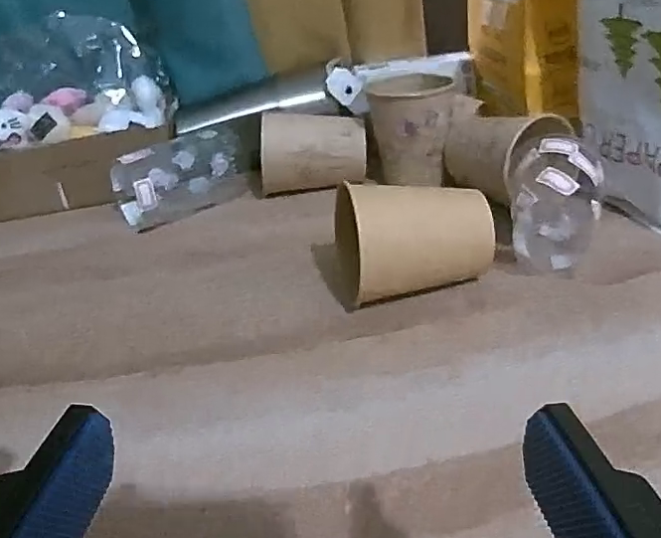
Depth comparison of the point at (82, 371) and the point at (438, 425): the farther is the point at (82, 371).
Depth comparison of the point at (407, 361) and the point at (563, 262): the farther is the point at (563, 262).
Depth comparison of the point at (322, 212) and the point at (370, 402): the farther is the point at (322, 212).
